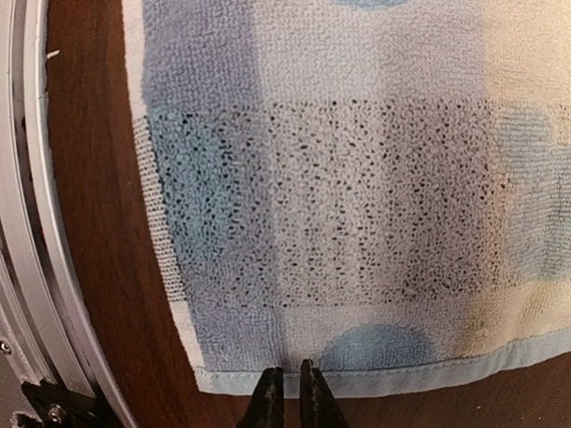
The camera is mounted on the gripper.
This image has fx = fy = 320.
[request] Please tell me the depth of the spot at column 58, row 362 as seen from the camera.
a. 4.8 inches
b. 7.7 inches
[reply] a. 4.8 inches
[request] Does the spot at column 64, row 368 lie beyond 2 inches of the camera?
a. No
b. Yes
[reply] b. Yes
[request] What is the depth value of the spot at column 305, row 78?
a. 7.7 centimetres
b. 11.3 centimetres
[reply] a. 7.7 centimetres
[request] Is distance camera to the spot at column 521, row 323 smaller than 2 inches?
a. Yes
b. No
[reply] b. No
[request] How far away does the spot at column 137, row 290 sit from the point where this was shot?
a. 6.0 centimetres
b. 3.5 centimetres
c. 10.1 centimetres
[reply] c. 10.1 centimetres
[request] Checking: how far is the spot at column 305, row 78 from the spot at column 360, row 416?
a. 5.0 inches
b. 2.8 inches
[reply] a. 5.0 inches
